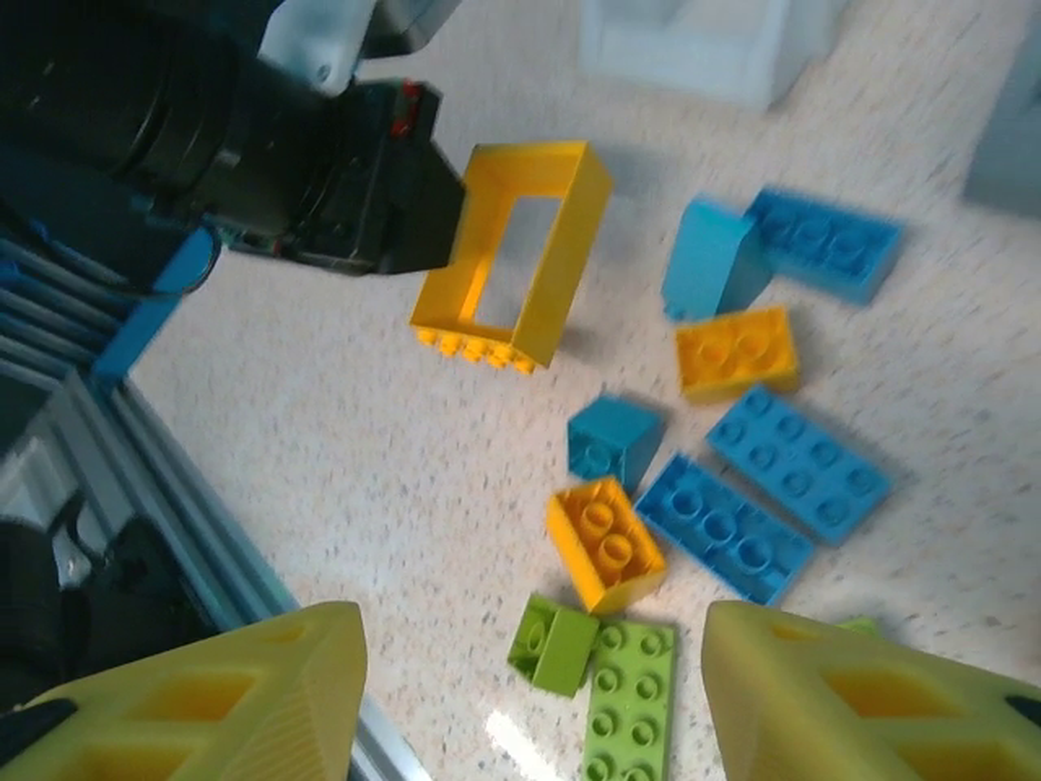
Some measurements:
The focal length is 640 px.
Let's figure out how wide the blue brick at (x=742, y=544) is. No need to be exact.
Somewhere near 3 cm.
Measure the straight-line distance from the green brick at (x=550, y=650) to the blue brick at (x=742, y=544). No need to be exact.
It comes to 8 cm.
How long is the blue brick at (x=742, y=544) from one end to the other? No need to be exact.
About 6 cm, I think.
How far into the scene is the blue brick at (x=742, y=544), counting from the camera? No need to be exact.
That's 24 cm.
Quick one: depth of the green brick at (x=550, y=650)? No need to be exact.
The depth is 24 cm.
